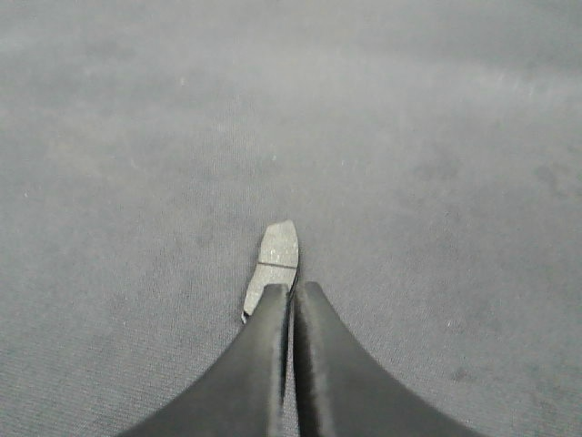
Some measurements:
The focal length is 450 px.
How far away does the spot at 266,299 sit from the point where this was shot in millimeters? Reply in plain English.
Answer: The camera is 111 millimetres from the spot at 266,299.
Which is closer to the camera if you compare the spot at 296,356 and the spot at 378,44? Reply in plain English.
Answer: That would be the spot at 296,356.
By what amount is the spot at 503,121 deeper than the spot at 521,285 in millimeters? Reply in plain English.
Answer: Around 150 millimetres deeper.
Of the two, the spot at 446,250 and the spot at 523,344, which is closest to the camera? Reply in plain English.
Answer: Looks like the spot at 523,344.
